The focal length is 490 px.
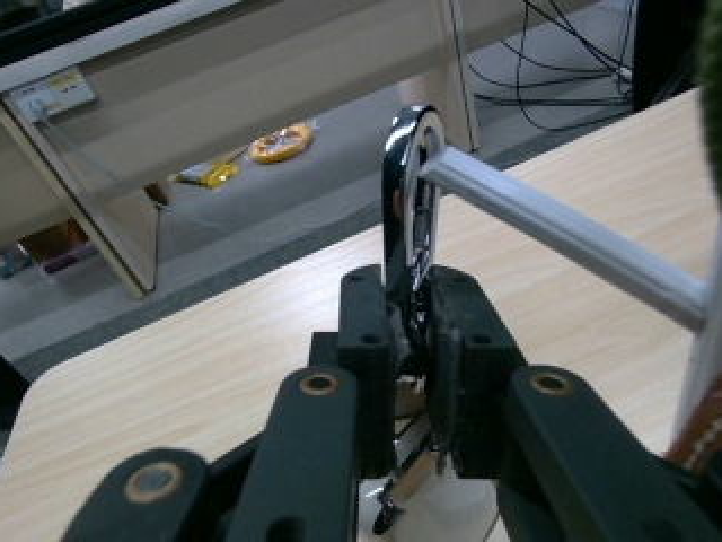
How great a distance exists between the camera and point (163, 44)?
121.7 cm

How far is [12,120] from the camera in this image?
46.15 inches

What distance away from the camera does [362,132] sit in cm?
208.9

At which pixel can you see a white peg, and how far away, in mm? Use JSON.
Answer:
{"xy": [565, 238], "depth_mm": 75}

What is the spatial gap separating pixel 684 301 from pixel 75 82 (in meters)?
1.414

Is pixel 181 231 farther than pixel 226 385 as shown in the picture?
Yes

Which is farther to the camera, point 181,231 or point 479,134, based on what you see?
point 181,231

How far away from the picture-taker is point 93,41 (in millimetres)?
1130

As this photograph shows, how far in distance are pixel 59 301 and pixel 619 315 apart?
1.819 m

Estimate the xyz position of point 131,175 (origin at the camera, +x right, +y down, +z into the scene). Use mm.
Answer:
(-634, -266, 1359)

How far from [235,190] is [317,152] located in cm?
37.2

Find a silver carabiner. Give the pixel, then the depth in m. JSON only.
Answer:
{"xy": [407, 193], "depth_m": 0.085}

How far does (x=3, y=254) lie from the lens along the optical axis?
6.103 ft

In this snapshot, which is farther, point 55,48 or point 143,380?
point 55,48

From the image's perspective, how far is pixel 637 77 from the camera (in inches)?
49.57

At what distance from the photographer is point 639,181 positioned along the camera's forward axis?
0.327m

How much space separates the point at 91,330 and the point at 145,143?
594mm

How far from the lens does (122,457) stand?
10.52 inches

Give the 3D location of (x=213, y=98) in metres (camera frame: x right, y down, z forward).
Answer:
(-0.401, -0.469, 1.332)
